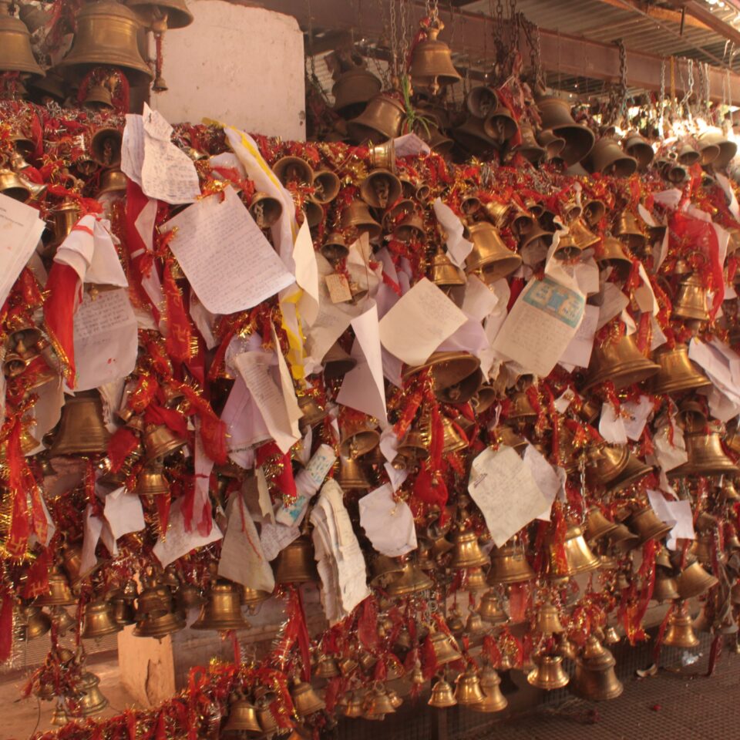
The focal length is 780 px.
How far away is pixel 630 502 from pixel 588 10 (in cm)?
270

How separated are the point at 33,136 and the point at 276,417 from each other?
0.95 metres

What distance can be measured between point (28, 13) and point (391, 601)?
2.30 metres

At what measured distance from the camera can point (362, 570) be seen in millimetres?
2373

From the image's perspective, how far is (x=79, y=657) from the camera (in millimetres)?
2213

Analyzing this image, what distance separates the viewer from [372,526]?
8.14 ft

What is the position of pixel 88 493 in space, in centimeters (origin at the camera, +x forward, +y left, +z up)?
(209, 76, -33)

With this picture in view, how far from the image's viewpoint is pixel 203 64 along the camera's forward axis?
2.55 meters

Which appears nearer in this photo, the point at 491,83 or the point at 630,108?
the point at 491,83

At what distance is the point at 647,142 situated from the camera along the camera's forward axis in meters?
3.25

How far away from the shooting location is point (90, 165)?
6.64ft

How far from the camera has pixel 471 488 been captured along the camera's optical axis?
2.68 metres

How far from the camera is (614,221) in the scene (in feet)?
9.57

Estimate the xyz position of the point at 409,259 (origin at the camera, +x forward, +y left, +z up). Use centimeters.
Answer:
(251, -13, 36)

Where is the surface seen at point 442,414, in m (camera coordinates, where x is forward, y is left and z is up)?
(2.55, -0.24, -0.15)

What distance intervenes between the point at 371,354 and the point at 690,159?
6.24 ft

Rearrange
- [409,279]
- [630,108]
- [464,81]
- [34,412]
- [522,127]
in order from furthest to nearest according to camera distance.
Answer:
[630,108] → [464,81] → [522,127] → [409,279] → [34,412]

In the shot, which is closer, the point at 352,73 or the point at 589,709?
the point at 352,73

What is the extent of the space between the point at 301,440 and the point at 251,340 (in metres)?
0.34

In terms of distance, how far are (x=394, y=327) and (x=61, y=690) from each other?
1.41m

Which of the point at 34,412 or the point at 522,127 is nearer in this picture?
the point at 34,412

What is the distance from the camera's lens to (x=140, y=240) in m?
2.02

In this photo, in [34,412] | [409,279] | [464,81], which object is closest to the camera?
[34,412]
